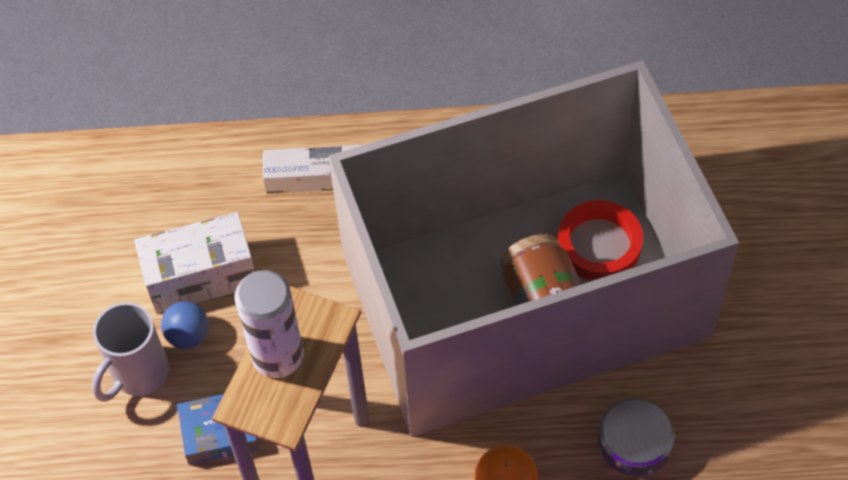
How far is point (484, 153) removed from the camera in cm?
184.4

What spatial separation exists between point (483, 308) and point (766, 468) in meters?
0.380

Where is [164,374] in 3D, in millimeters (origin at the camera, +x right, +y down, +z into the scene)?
(-306, 159, 1856)

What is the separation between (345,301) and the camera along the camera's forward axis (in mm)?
1913

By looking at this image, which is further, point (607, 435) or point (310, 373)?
point (607, 435)

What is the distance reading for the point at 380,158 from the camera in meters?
1.779

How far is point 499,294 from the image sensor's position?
6.259ft

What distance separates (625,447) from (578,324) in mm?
159

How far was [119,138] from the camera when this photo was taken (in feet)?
6.713

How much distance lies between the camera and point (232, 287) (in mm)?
1912

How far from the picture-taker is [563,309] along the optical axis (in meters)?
1.675

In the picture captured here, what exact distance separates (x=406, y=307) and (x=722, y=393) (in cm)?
38.8

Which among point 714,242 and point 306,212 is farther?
point 306,212

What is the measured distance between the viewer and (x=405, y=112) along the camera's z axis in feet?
6.736

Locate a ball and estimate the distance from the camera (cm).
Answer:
(184, 325), 184.2 cm

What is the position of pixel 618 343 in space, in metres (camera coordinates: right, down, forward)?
(0.222, 0.118, 1.797)

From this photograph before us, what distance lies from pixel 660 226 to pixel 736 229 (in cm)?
10.8

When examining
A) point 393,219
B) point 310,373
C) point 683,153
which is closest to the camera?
point 310,373
